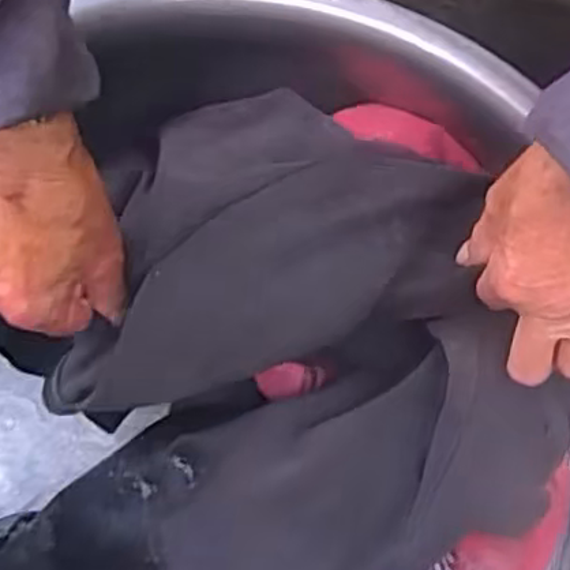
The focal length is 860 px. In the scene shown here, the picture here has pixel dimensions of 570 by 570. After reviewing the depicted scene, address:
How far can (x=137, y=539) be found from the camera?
526 millimetres

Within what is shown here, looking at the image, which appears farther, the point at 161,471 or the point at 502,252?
the point at 161,471

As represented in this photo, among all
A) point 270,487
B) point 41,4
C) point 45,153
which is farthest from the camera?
point 270,487

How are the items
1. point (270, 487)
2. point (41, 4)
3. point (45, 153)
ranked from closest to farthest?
1. point (41, 4)
2. point (45, 153)
3. point (270, 487)

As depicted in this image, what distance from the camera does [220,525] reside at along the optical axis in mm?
495

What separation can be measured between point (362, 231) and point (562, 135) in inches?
5.03

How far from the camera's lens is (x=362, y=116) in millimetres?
525

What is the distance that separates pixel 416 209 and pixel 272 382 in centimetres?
14.8

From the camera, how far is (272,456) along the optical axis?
1.566 ft

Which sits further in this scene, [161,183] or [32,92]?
[161,183]

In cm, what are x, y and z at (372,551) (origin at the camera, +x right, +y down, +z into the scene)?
(4.6, 13.6, 45.1)

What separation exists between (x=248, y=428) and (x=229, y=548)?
0.068 m

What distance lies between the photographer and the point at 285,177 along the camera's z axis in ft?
1.477

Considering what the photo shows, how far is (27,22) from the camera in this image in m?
0.356

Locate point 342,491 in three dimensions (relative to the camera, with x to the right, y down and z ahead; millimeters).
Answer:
(31, 108, 461)

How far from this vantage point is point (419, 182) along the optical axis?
441 millimetres

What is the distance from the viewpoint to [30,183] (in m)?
0.419

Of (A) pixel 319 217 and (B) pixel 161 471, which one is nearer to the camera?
(A) pixel 319 217

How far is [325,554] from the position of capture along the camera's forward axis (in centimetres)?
46.5

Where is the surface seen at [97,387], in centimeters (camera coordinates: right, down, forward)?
(-10.0, 5.5, 49.0)

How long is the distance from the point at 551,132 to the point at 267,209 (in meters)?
0.159

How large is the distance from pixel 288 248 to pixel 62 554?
10.15 inches

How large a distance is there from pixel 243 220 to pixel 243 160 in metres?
0.042
